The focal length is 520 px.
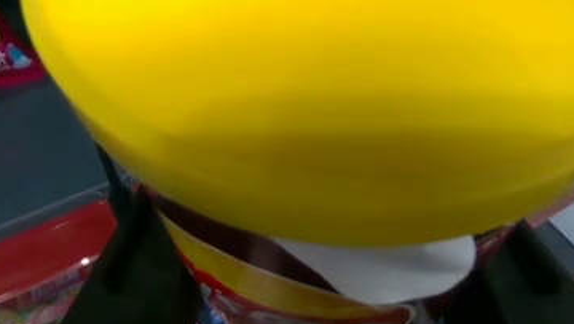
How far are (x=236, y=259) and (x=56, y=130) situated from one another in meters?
0.36

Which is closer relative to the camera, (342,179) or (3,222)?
(342,179)

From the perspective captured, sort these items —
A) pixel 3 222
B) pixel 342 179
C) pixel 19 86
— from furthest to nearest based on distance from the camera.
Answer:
pixel 19 86, pixel 3 222, pixel 342 179

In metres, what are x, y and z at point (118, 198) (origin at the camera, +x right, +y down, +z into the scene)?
(-0.111, 0.024, 0.340)

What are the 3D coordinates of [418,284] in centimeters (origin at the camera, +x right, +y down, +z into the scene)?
(1.5, 1.4, 6.2)

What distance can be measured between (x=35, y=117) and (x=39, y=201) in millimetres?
91

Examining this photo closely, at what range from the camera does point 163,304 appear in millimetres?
74

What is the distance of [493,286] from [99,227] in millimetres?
303

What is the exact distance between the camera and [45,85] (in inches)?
16.57

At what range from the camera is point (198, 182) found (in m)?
0.05

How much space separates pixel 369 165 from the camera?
0.158 ft

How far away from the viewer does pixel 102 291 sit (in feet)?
0.24

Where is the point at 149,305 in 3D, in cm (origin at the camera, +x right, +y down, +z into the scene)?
(-1.9, 2.0, 7.3)

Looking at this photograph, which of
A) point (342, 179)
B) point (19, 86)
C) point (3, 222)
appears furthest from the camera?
point (19, 86)

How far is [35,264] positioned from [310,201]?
1.080ft

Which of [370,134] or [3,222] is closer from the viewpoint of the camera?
[370,134]

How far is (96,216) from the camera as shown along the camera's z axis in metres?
0.33

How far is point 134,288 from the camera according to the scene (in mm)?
75

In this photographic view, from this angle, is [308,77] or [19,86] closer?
[308,77]

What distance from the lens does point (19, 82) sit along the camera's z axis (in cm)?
42.4

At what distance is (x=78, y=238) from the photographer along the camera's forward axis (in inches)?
13.10

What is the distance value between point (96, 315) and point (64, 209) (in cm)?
28.3
